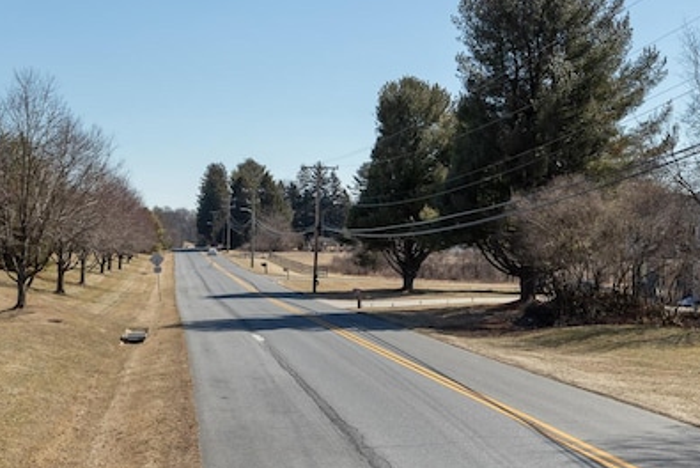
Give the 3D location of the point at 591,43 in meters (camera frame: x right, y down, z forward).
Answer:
(11.25, -8.89, 35.68)

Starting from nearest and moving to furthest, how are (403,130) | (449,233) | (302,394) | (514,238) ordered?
(302,394)
(514,238)
(449,233)
(403,130)

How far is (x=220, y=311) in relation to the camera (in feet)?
127

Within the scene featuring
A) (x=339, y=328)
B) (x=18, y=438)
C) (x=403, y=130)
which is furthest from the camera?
(x=403, y=130)

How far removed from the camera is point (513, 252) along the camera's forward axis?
35.9 meters

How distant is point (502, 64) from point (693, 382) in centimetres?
2320

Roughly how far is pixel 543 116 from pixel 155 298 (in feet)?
94.5

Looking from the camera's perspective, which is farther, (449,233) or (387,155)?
(387,155)

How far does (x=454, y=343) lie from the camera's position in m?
25.3

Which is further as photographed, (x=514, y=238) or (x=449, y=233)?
(x=449, y=233)

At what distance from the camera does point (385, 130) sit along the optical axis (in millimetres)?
58913

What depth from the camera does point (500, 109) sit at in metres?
37.7

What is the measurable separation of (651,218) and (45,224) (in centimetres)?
2312

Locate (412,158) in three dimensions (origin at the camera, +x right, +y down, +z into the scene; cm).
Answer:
(468, -569, 5723)

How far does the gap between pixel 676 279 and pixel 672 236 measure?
1.79 meters

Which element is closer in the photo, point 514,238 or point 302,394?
point 302,394

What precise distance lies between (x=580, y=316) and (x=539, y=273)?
3.01 meters

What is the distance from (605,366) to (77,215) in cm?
2282

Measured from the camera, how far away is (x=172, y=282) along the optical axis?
68.2 m

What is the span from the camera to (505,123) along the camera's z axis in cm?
3731

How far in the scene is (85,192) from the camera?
109ft

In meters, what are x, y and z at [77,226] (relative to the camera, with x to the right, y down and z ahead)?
(-12.32, -0.35, 33.49)

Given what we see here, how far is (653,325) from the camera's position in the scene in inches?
1106
